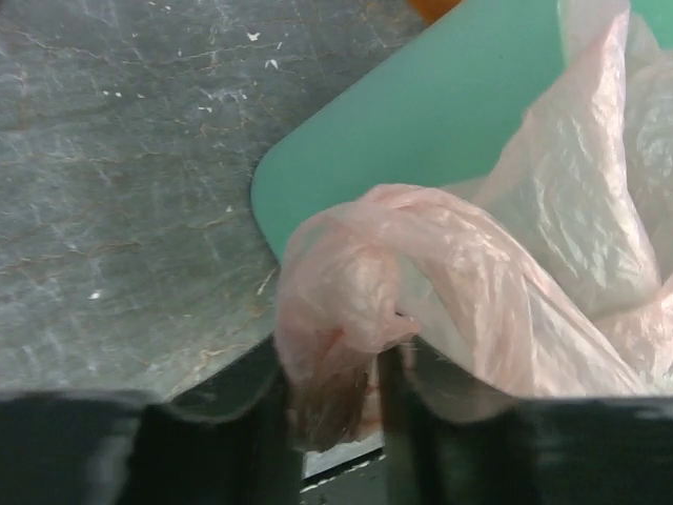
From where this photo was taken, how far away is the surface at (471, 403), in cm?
Around 7.0 centimeters

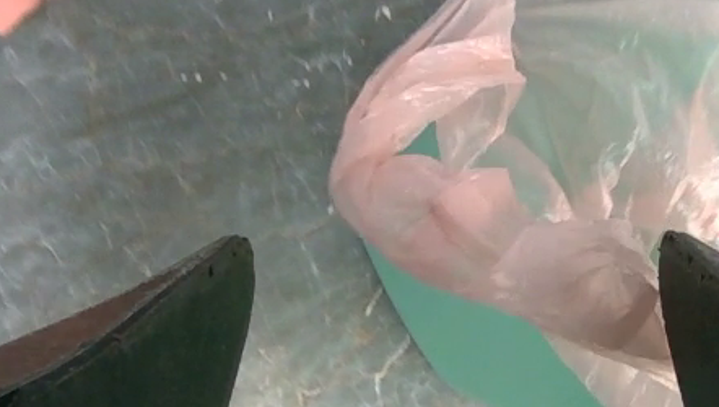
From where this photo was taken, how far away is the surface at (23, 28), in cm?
Around 35.3 centimeters

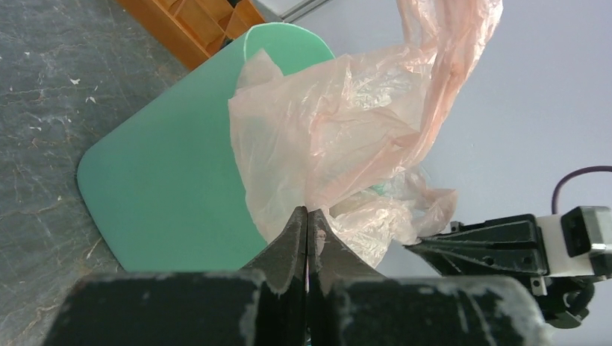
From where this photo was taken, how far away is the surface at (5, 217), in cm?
Around 28.7 centimeters

